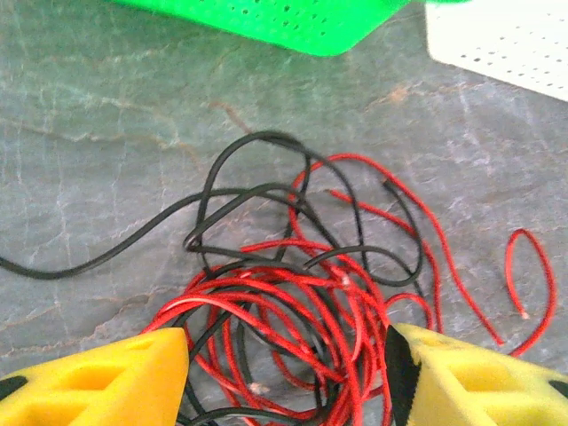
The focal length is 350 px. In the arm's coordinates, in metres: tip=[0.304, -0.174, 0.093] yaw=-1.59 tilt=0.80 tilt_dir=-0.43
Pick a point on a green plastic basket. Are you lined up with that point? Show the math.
Green plastic basket: at (314, 27)
Going straight down, the gripper lands at: (224, 328)
Error right in the image ≈ 0.036 m
Error up in the image ≈ 0.155 m
Image right, in the arm's axes = (cos(yaw), sin(yaw)) = (cos(-1.59), sin(-1.59)) = (-0.019, -1.000)
Image up, in the arm's axes = (-sin(yaw), cos(yaw)) = (1.000, -0.019)
Move = error right × image right + error up × image up = 0.036 × (-0.019, -1.000) + 0.155 × (1.000, -0.019) = (0.154, -0.039) m
Target = tip + move = (0.304, -0.174) + (0.154, -0.039) = (0.458, -0.213) m
Distance to move = √(0.154² + (-0.039)²) = 0.159 m
Lined up (within 0.02 m)? 0.159 ≥ 0.02, so no
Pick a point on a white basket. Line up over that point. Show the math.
White basket: at (508, 40)
Going straight down, the gripper lands at: (224, 328)
Error right in the image ≈ 0.163 m
Error up in the image ≈ 0.169 m
Image right, in the arm's axes = (cos(yaw), sin(yaw)) = (cos(-1.59), sin(-1.59)) = (-0.019, -1.000)
Image up, in the arm's axes = (-sin(yaw), cos(yaw)) = (1.000, -0.019)
Move = error right × image right + error up × image up = 0.163 × (-0.019, -1.000) + 0.169 × (1.000, -0.019) = (0.166, -0.166) m
Target = tip + move = (0.304, -0.174) + (0.166, -0.166) = (0.470, -0.340) m
Distance to move = √(0.166² + (-0.166)²) = 0.235 m
Lined up to begin with (within 0.02 m)? 0.235 ≥ 0.02, so no
